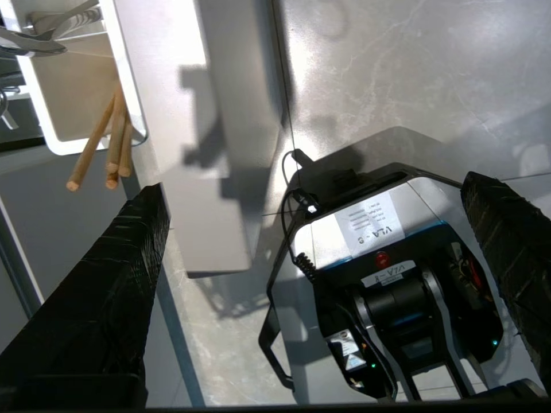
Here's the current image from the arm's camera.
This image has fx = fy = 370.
(1) Quick one: depth of the surface at (169, 379)?
Solution: 91.0 centimeters.
(2) What's the camera's distance to the surface at (310, 246)?
Solution: 67.3 centimeters.
(3) In terms of depth, which comes first from the camera: the surface at (482, 106) or the surface at (364, 209)?
Solution: The surface at (364, 209).
